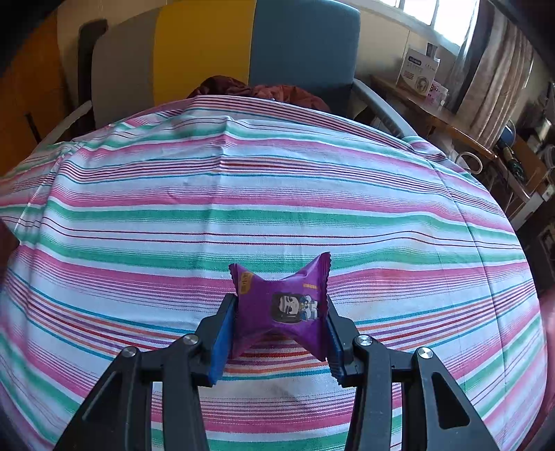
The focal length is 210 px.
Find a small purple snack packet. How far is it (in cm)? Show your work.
Location: (290, 306)
Opposite edges: (237, 306), (327, 306)
Size in the image = 327 - 237 = 90 px
Real size ≈ 4.4 cm
Distance = focal length · real size / size in the image = 210 · 4.4 / 90 = 10.3 cm
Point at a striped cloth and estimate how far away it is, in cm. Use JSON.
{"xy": [130, 220], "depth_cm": 16.4}
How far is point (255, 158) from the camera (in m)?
0.219
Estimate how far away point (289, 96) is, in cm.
46.7
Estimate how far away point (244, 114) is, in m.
0.267
